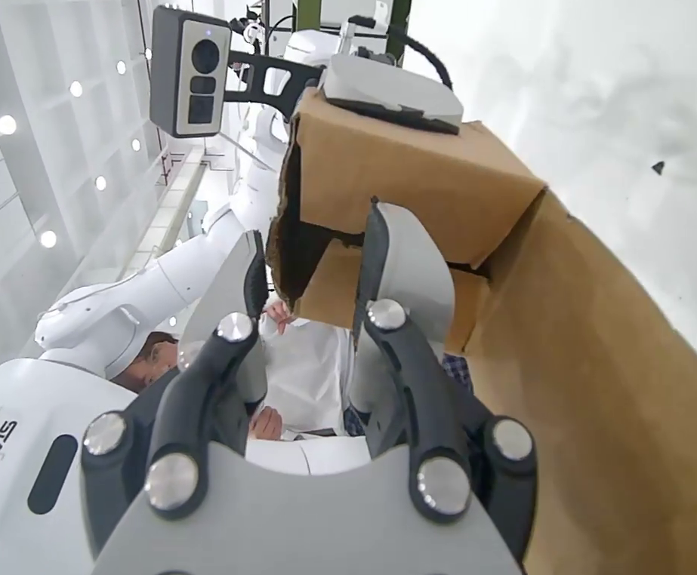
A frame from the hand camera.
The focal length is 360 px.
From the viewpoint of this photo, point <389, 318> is 8.8 centimeters away.
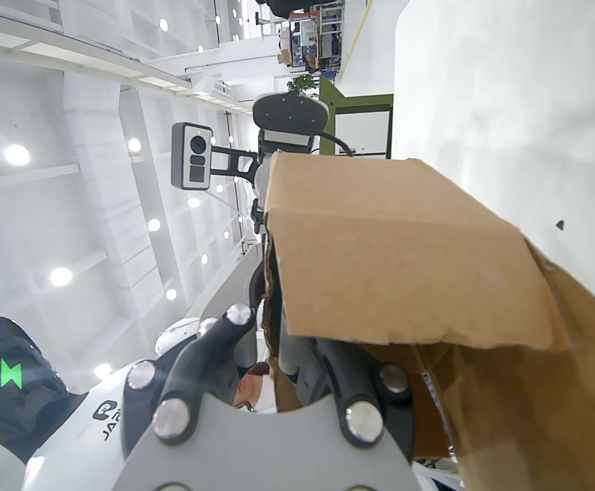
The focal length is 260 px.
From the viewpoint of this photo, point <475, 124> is 29.3 centimeters away.
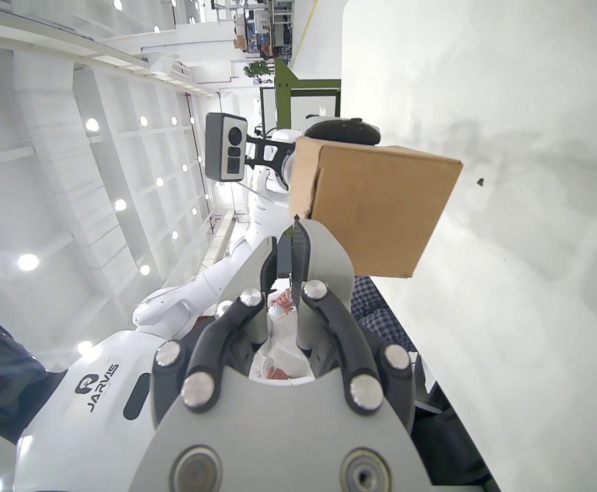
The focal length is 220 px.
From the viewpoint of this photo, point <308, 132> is 16.2 centimeters away.
